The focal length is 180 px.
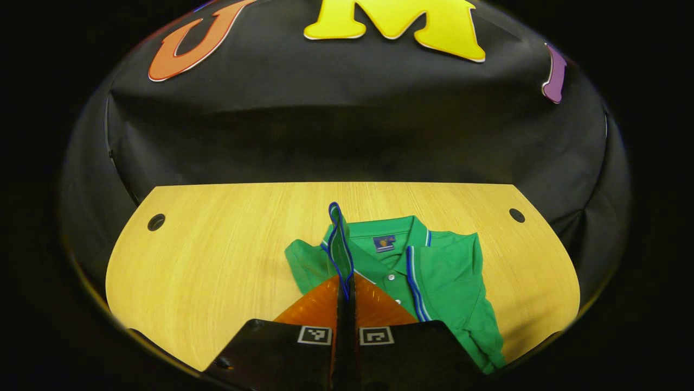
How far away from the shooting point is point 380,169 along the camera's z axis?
316 mm

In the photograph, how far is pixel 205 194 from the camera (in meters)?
0.273

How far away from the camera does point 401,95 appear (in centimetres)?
21.2

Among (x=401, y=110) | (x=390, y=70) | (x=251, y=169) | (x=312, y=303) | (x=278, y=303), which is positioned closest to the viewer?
(x=312, y=303)

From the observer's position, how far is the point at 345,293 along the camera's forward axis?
107 mm

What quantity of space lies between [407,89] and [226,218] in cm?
36.7

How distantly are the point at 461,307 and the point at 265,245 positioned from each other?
269mm

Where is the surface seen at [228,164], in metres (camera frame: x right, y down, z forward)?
(-0.230, -0.074, 0.276)

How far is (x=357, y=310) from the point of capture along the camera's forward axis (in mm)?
84

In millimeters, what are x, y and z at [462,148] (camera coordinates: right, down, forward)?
(235, -114, 282)

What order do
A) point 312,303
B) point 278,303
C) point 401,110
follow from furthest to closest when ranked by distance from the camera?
1. point 401,110
2. point 278,303
3. point 312,303

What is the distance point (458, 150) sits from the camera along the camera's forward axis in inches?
11.25

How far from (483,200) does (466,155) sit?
0.135 m

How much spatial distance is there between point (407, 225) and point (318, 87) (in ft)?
0.884

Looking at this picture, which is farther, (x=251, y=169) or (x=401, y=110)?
(x=251, y=169)

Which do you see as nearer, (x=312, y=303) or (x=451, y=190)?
(x=312, y=303)

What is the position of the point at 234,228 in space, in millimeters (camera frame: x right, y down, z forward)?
(-170, 53, 220)

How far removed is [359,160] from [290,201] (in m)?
0.143

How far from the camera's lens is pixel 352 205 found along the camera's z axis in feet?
0.941

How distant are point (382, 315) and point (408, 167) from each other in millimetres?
296

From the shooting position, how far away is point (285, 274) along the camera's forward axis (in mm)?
179

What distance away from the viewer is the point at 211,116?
0.657 ft

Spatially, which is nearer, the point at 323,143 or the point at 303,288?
the point at 303,288
